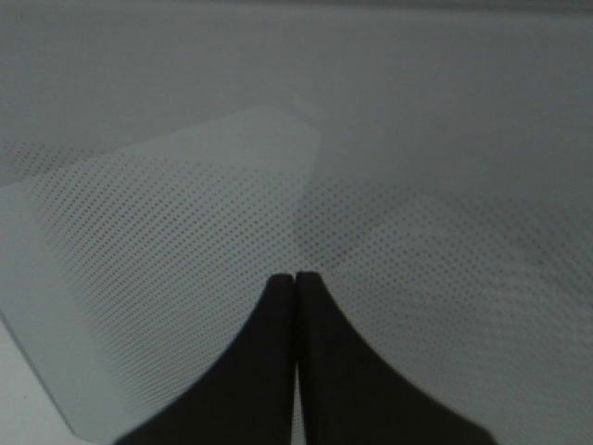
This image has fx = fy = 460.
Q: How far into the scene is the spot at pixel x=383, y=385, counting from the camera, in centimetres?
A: Maybe 7.0 centimetres.
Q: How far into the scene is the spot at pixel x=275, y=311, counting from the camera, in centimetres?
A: Maybe 9.6 centimetres.
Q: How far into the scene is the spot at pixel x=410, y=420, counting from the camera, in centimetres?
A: Maybe 6.0 centimetres.
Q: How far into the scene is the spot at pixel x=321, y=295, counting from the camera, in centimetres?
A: Maybe 10.3 centimetres.
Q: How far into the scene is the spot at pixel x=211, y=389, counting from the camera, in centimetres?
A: Maybe 7.2 centimetres.
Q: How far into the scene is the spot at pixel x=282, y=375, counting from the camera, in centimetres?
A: Maybe 7.5 centimetres.
